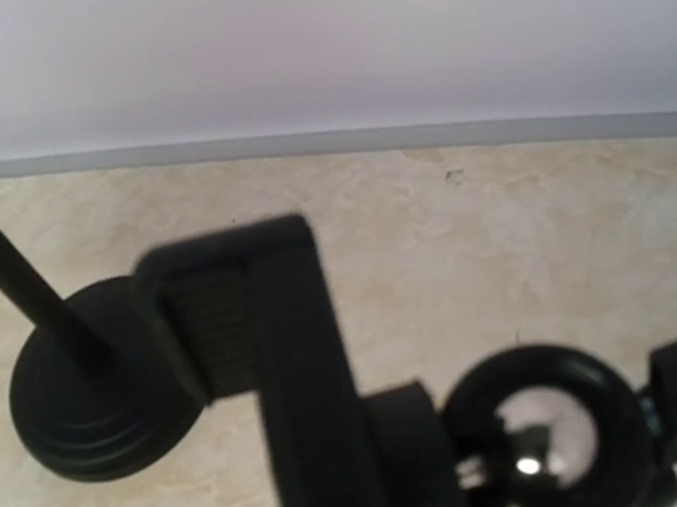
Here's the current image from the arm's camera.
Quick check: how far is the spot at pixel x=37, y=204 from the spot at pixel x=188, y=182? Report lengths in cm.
11.0 cm
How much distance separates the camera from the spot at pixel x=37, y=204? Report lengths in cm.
47.4 cm
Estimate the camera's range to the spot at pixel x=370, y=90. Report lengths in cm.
43.7 cm
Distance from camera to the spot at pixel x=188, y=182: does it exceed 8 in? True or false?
true
